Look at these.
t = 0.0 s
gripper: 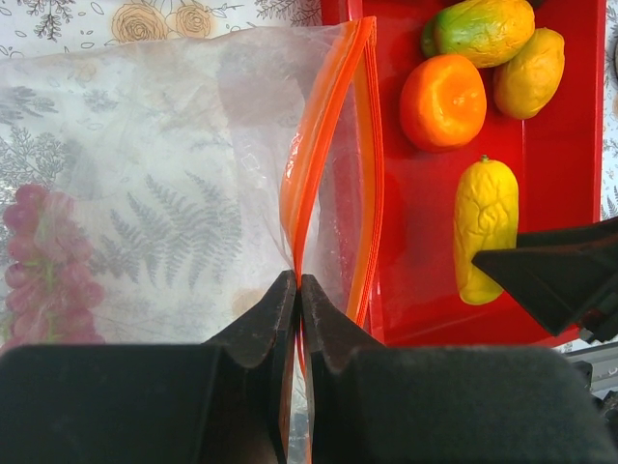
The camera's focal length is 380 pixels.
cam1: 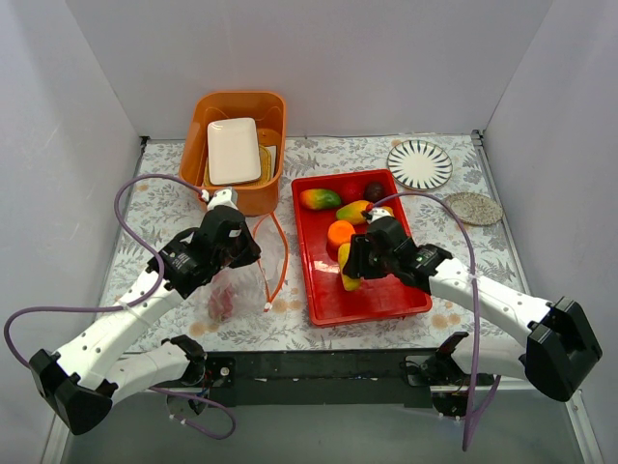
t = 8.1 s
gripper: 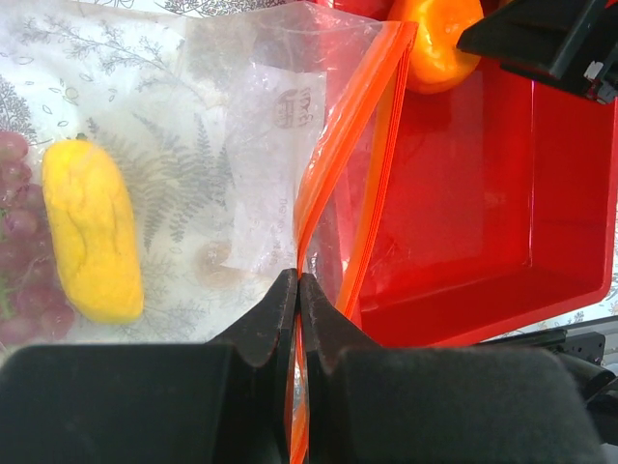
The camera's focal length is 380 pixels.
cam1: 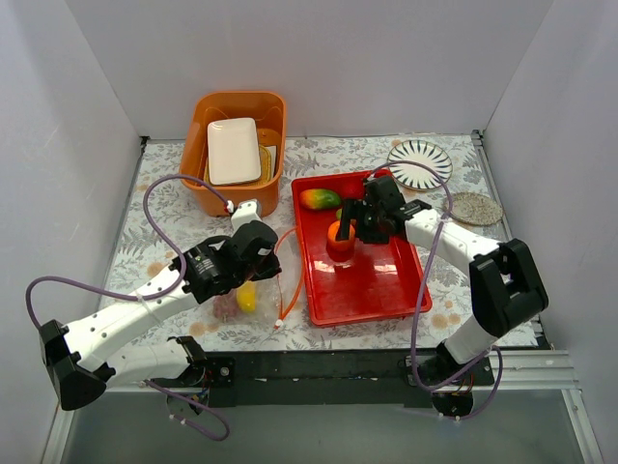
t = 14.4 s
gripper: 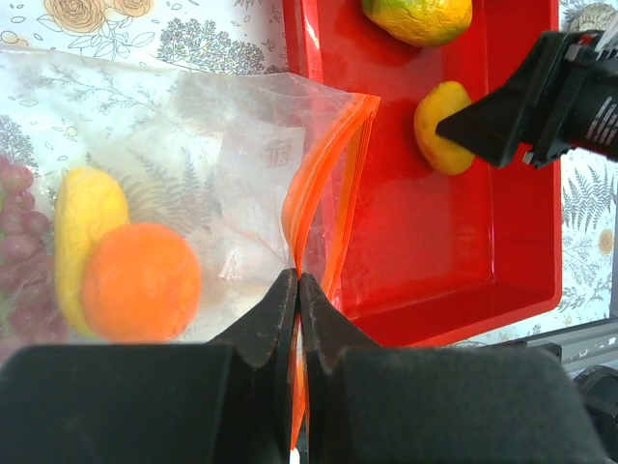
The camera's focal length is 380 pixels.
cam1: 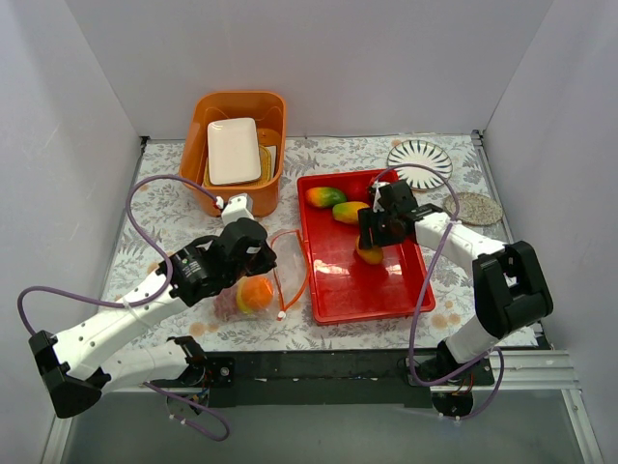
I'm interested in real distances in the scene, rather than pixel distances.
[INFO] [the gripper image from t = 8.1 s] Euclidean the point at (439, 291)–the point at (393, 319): 3 inches.
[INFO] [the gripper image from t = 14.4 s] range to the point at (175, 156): 12 inches.
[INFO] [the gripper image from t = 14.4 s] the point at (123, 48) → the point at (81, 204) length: 5 inches.
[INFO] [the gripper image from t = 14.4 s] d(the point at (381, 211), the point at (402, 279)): 3 inches.
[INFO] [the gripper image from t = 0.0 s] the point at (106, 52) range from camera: 11 inches.
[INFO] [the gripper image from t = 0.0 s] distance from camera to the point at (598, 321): 10 inches.
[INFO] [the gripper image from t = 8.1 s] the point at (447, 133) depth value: 14 inches.
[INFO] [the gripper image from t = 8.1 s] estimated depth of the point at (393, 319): 13 inches.
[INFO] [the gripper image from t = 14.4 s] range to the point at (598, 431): 15 inches.
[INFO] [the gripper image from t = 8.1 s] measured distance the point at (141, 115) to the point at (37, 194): 3 inches.
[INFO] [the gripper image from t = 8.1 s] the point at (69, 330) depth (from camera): 11 inches.
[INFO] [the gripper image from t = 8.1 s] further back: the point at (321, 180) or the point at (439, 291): The point at (439, 291).
